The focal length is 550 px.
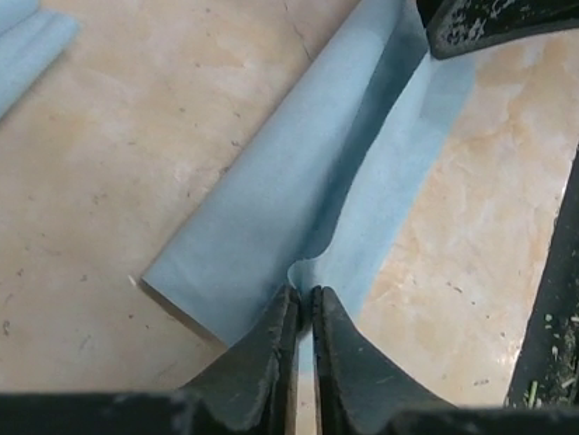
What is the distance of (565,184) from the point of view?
0.21 metres

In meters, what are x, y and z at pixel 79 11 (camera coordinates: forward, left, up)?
(0.167, 0.063, 0.062)

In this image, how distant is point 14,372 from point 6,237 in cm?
3.5

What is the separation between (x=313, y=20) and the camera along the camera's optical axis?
19.2 cm

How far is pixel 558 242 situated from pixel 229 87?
0.491 ft

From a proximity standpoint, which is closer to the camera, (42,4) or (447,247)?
(42,4)

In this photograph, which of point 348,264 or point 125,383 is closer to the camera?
point 125,383

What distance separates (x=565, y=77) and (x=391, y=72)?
87mm

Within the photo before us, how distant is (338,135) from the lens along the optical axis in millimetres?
174

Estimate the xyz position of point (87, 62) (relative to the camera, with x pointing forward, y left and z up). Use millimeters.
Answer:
(164, 60, 46)

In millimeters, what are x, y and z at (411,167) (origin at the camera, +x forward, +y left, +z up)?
(190, -42, 17)

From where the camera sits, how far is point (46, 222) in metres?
0.15

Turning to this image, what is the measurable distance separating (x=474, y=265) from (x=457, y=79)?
0.231ft

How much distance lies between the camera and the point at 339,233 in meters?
0.17

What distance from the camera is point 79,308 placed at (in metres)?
0.15

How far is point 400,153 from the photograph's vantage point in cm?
18.7

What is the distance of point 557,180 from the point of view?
21.1 centimetres

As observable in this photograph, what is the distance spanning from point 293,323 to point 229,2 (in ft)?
0.37

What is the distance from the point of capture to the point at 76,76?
0.16 meters

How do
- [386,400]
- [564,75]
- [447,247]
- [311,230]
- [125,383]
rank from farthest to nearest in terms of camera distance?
[564,75] → [447,247] → [311,230] → [125,383] → [386,400]

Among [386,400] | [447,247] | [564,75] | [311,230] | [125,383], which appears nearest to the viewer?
[386,400]

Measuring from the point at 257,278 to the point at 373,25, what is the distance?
0.09 m
